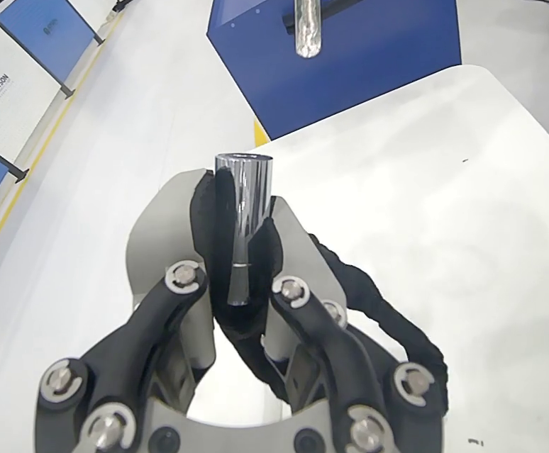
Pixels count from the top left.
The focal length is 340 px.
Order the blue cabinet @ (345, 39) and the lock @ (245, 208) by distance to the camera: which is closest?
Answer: lock
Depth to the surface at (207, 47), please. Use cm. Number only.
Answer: 270
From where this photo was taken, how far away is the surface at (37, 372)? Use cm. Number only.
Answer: 146
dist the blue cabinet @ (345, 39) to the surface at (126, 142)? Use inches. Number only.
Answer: 86
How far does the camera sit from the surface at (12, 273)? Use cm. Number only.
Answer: 206
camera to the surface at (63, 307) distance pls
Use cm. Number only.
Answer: 164
